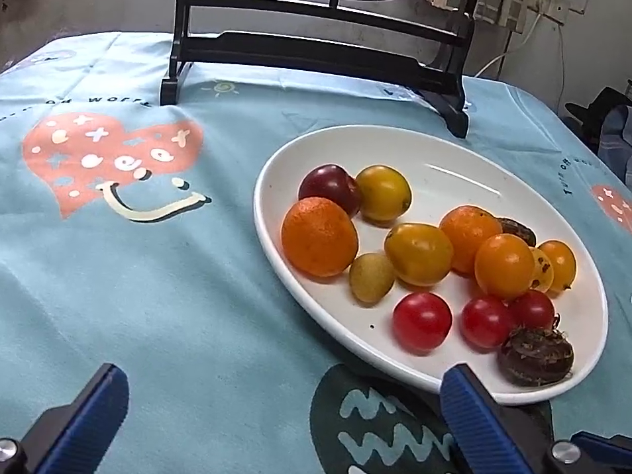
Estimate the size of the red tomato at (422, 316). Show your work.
Physical size ≈ 3.1 cm
Opposite edges: (422, 292), (422, 353)
Size in pixels = 353 - 292 = 61 px
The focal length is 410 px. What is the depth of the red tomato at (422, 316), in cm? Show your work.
Depth = focal length · physical size / size in pixels = 410 · 3.1 / 61 = 20.8 cm
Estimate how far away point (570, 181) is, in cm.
39.9
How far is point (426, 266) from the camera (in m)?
0.220
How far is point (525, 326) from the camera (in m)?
0.200
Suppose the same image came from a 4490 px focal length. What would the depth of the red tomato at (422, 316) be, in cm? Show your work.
Depth = focal length · physical size / size in pixels = 4490 · 3.1 / 61 = 228.2 cm
